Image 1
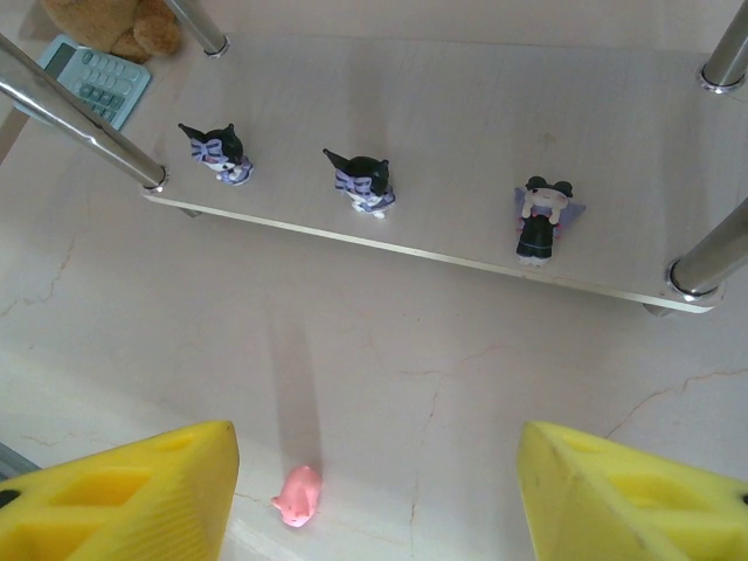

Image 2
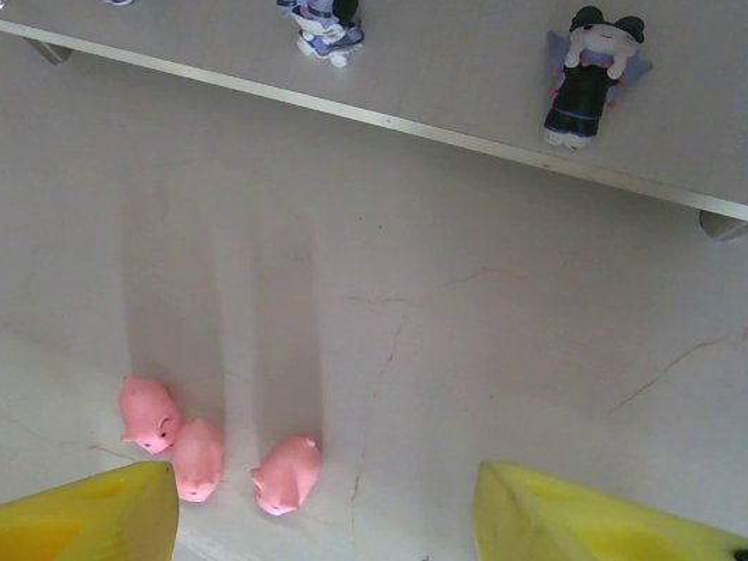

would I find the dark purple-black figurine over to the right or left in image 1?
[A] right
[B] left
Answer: [A] right
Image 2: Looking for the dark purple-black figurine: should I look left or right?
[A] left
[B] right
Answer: [B] right
